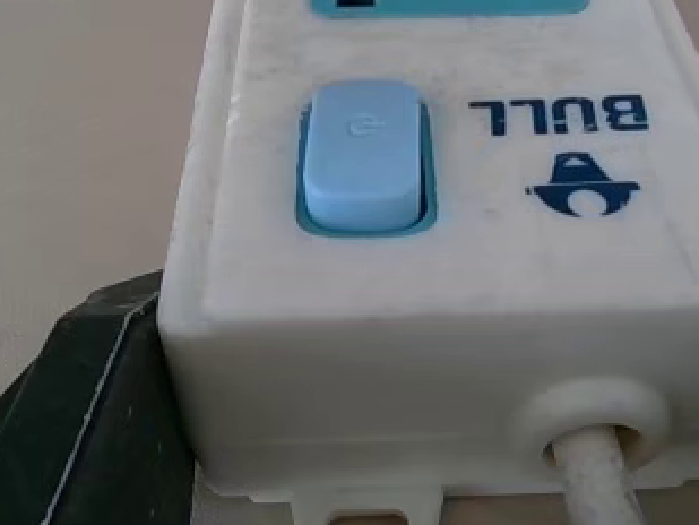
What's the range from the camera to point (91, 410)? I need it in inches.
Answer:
Its depth is about 2.6 inches.
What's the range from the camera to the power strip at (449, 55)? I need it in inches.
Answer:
Its depth is about 3.7 inches.
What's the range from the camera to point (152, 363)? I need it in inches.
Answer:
Its depth is about 3.0 inches.
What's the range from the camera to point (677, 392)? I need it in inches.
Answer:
Its depth is about 3.2 inches.
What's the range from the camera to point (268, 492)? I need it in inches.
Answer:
Its depth is about 3.6 inches.
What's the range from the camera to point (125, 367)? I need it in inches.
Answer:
Its depth is about 2.8 inches.
